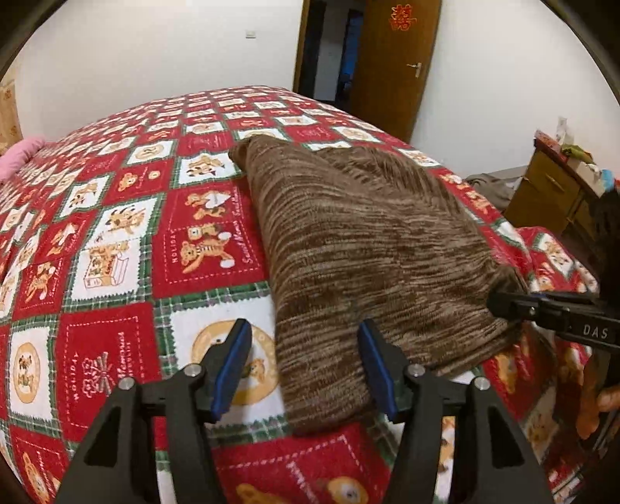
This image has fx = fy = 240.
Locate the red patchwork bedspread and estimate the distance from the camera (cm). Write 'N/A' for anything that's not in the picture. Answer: <116, 233>, 17.7 centimeters
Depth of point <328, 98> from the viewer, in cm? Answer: 343.6 centimeters.
